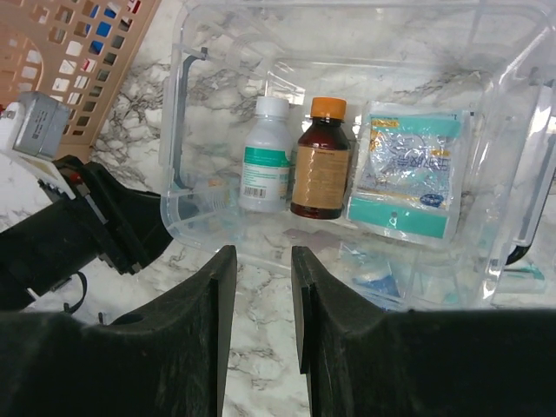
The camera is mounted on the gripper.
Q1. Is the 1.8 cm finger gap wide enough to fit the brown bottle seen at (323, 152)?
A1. no

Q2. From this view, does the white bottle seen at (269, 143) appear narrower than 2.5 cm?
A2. no

